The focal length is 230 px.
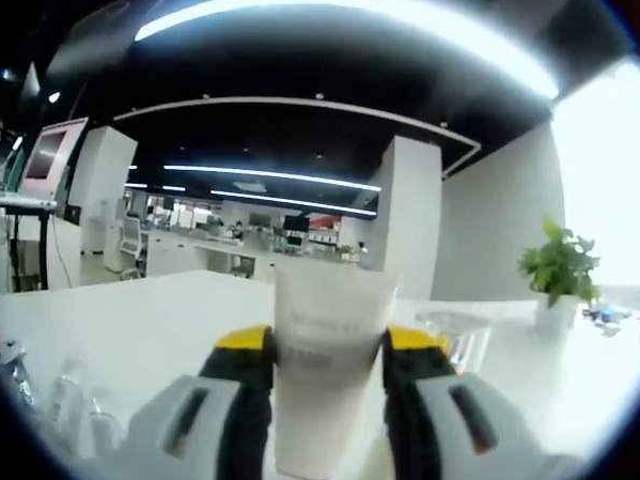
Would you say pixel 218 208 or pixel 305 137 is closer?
pixel 305 137

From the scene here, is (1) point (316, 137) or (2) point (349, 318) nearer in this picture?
(2) point (349, 318)

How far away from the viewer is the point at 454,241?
9.534ft

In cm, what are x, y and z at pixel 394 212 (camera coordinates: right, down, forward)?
(89.8, -33.1, 257.0)

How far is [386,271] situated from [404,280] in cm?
26.2

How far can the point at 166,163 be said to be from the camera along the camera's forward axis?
4.186 metres

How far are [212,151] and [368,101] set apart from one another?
10.180 ft

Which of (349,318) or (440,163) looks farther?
(440,163)

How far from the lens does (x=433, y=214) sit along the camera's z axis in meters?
2.550

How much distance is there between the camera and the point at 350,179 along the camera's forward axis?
4395 millimetres

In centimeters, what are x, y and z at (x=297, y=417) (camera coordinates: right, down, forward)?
(-1.3, 9.6, 9.2)

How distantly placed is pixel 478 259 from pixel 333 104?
103.20 inches

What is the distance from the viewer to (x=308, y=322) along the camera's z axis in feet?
0.288

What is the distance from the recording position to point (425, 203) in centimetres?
255.9

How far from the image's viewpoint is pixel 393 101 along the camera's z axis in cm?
208.4

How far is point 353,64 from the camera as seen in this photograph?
1.678 metres

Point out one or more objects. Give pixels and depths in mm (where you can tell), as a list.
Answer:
- potted plant [562,275]
- white tube [329,362]: 88 mm

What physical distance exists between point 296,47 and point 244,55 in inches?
22.55
